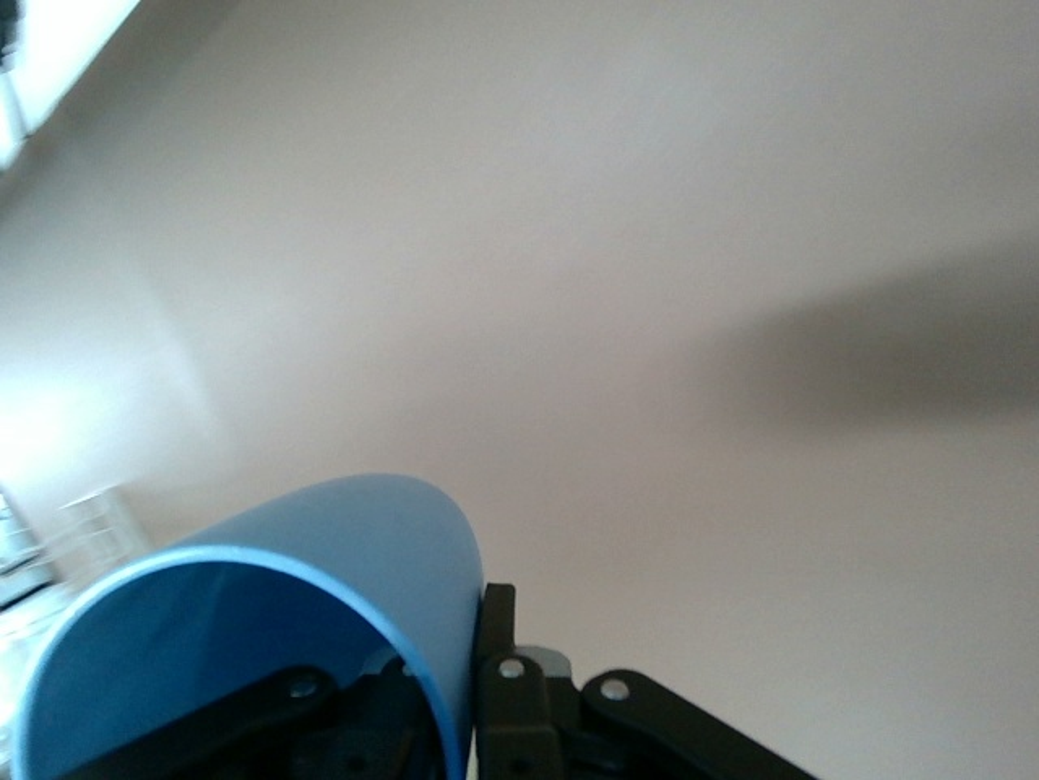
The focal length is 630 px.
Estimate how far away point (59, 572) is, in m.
1.134
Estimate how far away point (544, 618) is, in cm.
53.0
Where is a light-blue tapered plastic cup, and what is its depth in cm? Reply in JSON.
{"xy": [351, 572], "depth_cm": 10.7}
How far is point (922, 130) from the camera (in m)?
0.275
